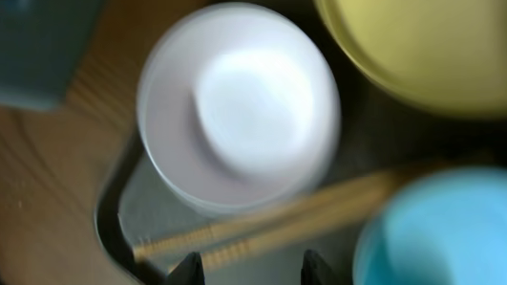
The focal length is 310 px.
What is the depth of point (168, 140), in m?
0.22
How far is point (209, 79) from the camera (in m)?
0.22
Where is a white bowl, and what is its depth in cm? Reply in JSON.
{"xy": [240, 109], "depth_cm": 21.9}
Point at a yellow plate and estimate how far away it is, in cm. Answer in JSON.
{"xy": [454, 49], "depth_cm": 18.9}
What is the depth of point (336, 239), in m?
0.22
